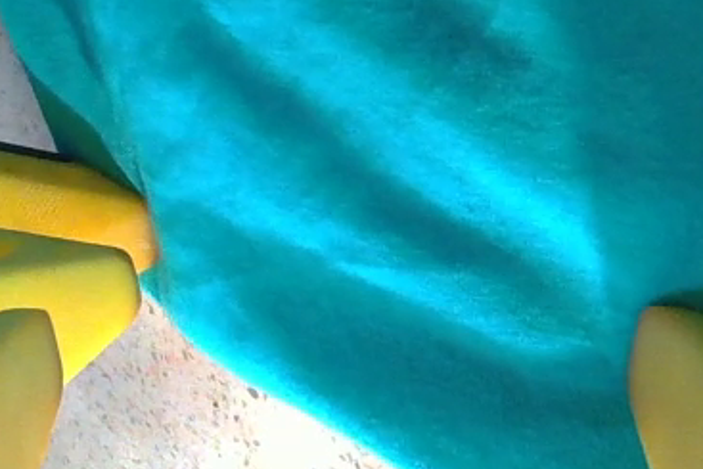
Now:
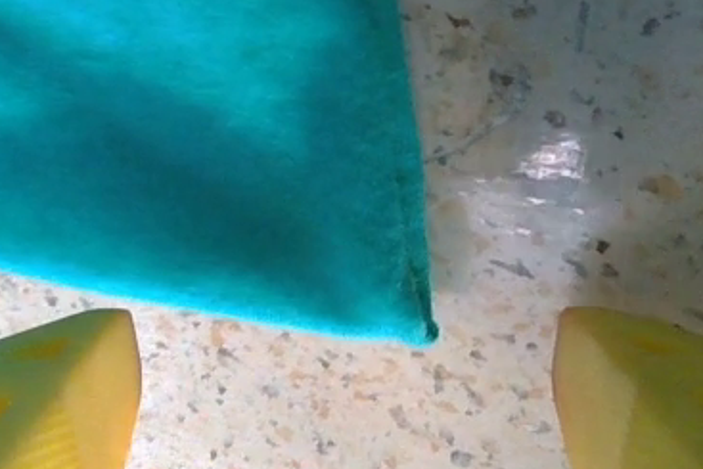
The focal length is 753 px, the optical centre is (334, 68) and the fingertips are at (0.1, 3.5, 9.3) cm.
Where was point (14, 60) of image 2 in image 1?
[527, 297]
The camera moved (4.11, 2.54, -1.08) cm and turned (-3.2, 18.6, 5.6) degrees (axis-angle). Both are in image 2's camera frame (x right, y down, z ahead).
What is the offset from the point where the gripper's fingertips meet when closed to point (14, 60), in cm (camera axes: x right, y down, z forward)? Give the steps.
Same point in image 1: (527, 297)
Lens distortion: small
Corrected for the turn = (527, 297) rotated by (3.2, -18.6, -5.6) degrees = (296, 238)
Shift in x = 296 - 14 = 282 px
Pixels from centre = 296 - 334 = -38 px
Depth = (focal length * move right - pixels from centre * move ahead) / shift = (753 * 4.11 - (-38) * (-1.08)) / 282 = (3094.83 - 41.04) / 282 = 3053.79 / 282 = 10.8 cm
Right of the camera = (x - centre x) * depth / focal length = (14 - 334) * 10.8 / 753 = -4.6 cm
Down from the camera = (y - centre y) * depth / focal length = (60 - 68) * 10.8 / 753 = -0.1 cm
From the fingertips = (right, down, depth) - fingertips = (-4.6, -0.1, 10.8) - (0.1, 3.5, 9.3) = (-4.7, -3.6, 1.5) cm
If I closed now, would that point be between the fingertips? no
